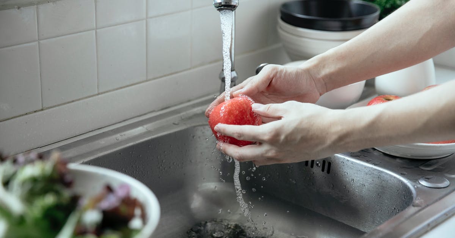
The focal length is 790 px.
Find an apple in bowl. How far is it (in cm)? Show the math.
Pixel: (382, 99)
Edges: (366, 104), (400, 96)
Apparent span = √((400 − 366)² + (104 − 96)²) = 35 px
Real span ≈ 5.9 cm
Depth = focal length × real span / apparent span = 790 × 5.9 / 35 = 133.2 cm
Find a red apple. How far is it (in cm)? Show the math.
Pixel: (234, 117)
Edges: (212, 131), (254, 102)
Apparent span = √((254 − 212)² + (131 − 102)²) = 51 px
Real span ≈ 7.6 cm
Depth = focal length × real span / apparent span = 790 × 7.6 / 51 = 117.7 cm
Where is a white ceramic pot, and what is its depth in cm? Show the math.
Pixel: (407, 79)
Edges: (375, 89), (434, 71)
Apparent span = √((434 − 375)² + (89 − 71)²) = 62 px
Real span ≈ 11.2 cm
Depth = focal length × real span / apparent span = 790 × 11.2 / 62 = 142.7 cm
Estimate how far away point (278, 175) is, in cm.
139.0
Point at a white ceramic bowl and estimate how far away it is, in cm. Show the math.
Pixel: (318, 33)
Edges: (278, 24), (363, 31)
Apparent span = √((363 − 278)² + (31 − 24)²) = 85 px
Real span ≈ 16.0 cm
Depth = focal length × real span / apparent span = 790 × 16.0 / 85 = 148.7 cm
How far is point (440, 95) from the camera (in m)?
1.024
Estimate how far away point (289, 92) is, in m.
1.304
